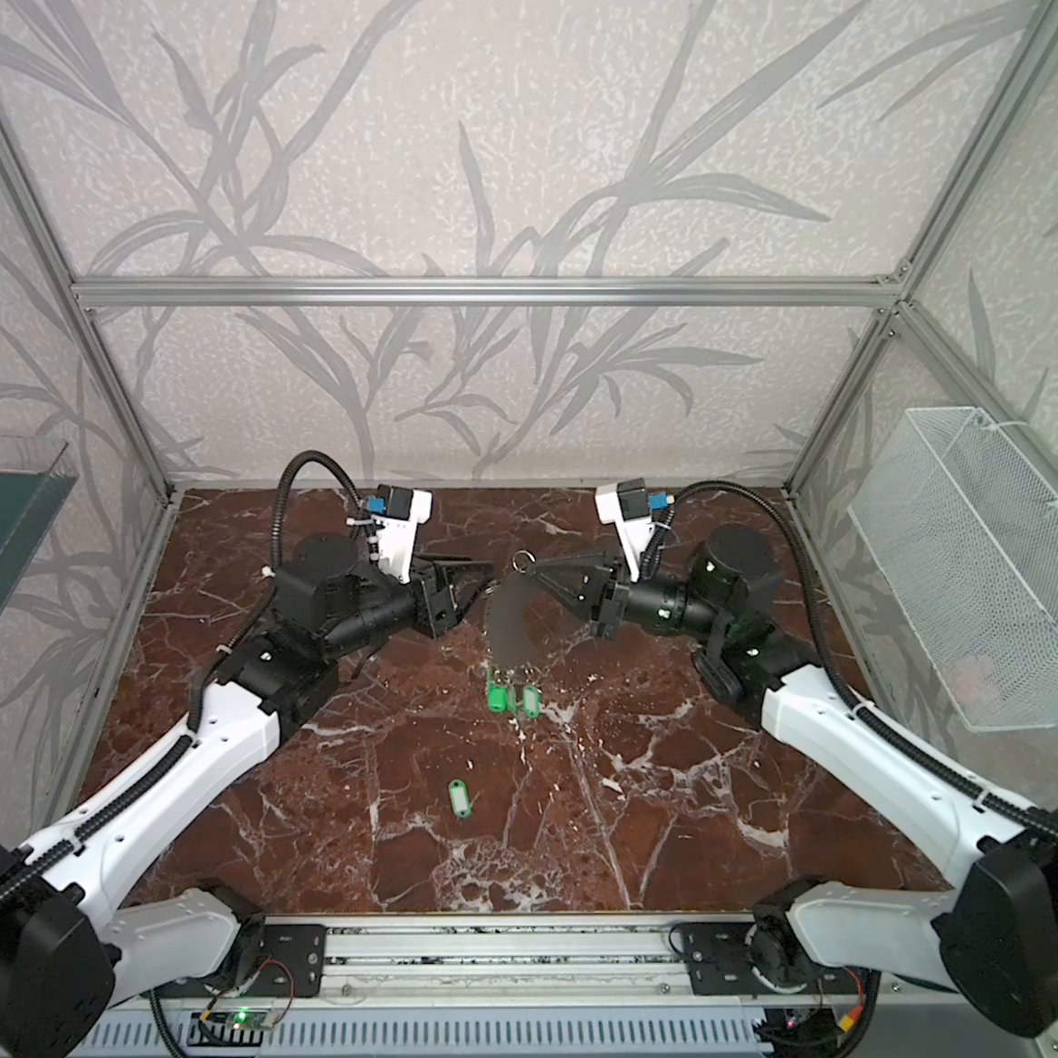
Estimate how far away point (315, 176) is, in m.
0.871
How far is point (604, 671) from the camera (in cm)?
100.0
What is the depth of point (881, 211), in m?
0.907
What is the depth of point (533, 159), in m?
0.860
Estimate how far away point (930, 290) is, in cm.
94.6
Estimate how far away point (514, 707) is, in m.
0.843
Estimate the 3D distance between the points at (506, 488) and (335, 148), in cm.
61.7
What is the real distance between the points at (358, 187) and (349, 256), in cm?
9.6
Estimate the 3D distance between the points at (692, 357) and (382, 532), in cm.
70.0
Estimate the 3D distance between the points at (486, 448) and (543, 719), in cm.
51.4
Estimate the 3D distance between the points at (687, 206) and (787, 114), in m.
0.145
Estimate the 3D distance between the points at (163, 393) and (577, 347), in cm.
69.5
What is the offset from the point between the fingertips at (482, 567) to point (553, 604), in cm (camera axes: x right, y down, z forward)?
7.1, 3.7, -3.0
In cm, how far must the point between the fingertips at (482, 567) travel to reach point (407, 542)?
10.8
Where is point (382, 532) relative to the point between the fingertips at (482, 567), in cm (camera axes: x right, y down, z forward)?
-10.0, -3.6, -7.2
